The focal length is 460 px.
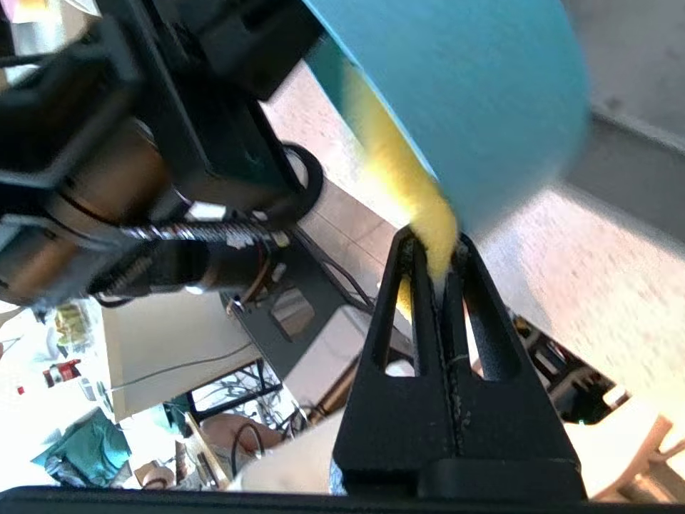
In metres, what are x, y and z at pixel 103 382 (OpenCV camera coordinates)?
(-0.790, 0.418, 1.602)

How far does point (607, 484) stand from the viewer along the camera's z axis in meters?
0.97

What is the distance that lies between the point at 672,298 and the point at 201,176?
26.7cm

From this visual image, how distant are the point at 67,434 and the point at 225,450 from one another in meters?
2.94

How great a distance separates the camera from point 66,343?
62.01 inches

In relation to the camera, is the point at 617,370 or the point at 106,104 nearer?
the point at 106,104

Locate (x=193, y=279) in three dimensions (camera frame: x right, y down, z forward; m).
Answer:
(-0.165, 0.025, 0.531)

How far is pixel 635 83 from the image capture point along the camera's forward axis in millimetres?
417

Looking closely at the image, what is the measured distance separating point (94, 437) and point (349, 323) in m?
4.49

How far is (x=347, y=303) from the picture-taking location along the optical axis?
20.61 inches

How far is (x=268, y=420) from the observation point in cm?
244.9

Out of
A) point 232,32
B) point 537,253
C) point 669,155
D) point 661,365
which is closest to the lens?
point 232,32

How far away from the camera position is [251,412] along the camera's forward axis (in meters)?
2.50

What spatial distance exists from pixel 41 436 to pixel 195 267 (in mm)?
4526

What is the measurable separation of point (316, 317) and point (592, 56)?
0.41 m

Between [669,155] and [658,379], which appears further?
[669,155]

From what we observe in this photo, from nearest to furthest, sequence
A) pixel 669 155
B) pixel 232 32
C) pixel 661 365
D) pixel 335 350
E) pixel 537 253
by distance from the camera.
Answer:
pixel 232 32 → pixel 661 365 → pixel 537 253 → pixel 669 155 → pixel 335 350

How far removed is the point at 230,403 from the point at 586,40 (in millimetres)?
2285

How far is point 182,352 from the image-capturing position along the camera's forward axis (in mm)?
1727

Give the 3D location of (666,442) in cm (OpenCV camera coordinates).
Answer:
(67.8, 38.9, 89.0)

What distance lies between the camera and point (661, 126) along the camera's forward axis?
1.337 feet

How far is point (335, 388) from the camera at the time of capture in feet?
1.73

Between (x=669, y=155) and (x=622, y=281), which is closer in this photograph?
(x=622, y=281)
